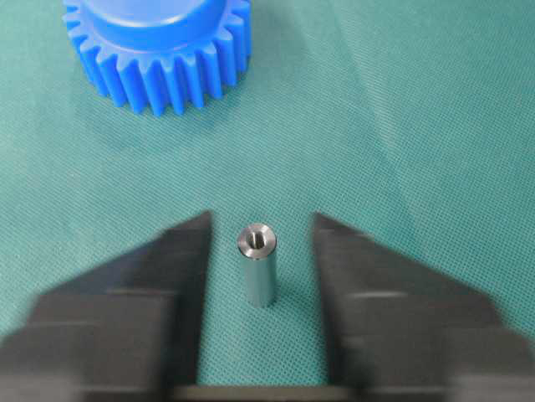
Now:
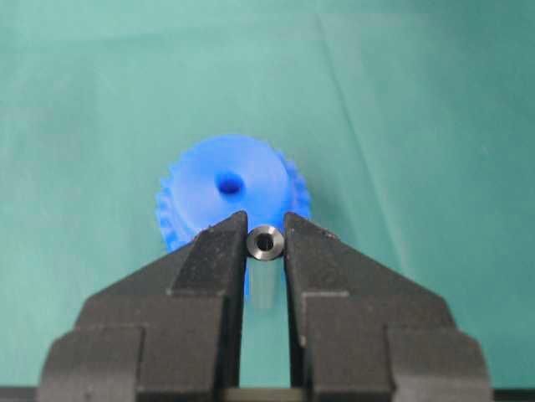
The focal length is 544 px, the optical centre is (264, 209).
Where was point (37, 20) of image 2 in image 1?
out of view
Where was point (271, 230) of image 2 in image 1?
moved
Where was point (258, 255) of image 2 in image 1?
moved
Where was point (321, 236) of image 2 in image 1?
on the gripper
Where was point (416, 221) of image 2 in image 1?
[381, 33]
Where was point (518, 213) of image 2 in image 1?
[499, 19]
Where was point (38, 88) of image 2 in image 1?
out of view
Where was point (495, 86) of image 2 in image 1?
out of view
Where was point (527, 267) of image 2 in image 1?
[510, 74]
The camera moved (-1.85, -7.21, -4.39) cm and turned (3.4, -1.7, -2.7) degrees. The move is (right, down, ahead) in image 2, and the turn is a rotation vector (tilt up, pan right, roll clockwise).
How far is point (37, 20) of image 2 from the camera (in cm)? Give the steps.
Same point in image 1: out of view, so can't triangulate
Estimated depth ≈ 39.0 cm
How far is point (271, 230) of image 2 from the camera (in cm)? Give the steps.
Same point in image 1: it moved, so can't triangulate
Estimated depth ≈ 14.7 cm
